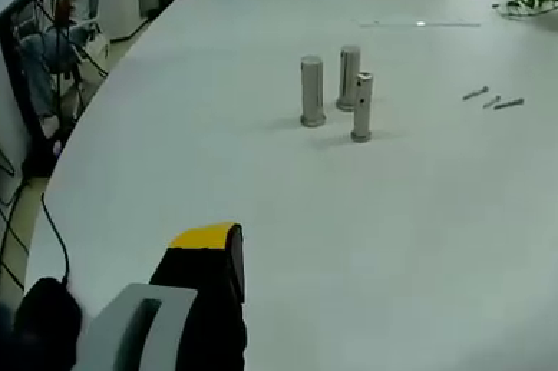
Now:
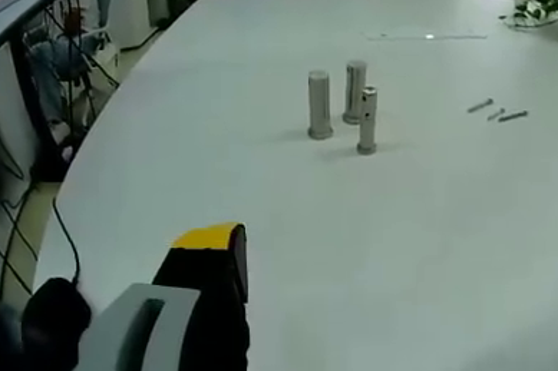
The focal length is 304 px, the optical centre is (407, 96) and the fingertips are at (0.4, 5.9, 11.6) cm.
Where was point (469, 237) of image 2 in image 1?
[465, 228]
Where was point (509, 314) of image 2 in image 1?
[505, 308]
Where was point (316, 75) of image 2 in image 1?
[308, 60]
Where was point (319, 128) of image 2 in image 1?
[311, 115]
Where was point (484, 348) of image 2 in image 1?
[479, 344]
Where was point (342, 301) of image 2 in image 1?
[338, 295]
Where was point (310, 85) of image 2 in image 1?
[303, 71]
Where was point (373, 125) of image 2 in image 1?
[368, 112]
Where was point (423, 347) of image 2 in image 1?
[420, 343]
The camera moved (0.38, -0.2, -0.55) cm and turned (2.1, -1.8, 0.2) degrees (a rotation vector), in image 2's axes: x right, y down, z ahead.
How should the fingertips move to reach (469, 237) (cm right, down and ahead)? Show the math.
Match in image 1: (465, 228)
Lens distortion: too large to triangulate
Depth by eye ≈ 20.5 cm
Right of the camera ≈ 4.6 cm
Down from the camera ≈ 10.4 cm
Offset = (right, down, depth) − fingertips = (4.6, 10.4, 20.5) − (0.4, 5.9, 11.6) = (4.2, 4.5, 8.9) cm
Between the fingers? no
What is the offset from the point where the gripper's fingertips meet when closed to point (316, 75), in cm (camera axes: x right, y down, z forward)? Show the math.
Match in image 1: (308, 60)
Lens distortion: small
With the camera's turn undone = (308, 60) rotated by (-2.1, 1.8, -0.2) degrees = (319, 72)
Disparity in x = 319 − 316 = 3 px, too small to triangulate
Depth by eye ≈ 26.6 cm
Right of the camera ≈ -8.3 cm
Down from the camera ≈ -2.0 cm
Offset = (right, down, depth) − fingertips = (-8.3, -2.0, 26.6) − (0.4, 5.9, 11.6) = (-8.7, -7.9, 15.0) cm
Between the fingers? no
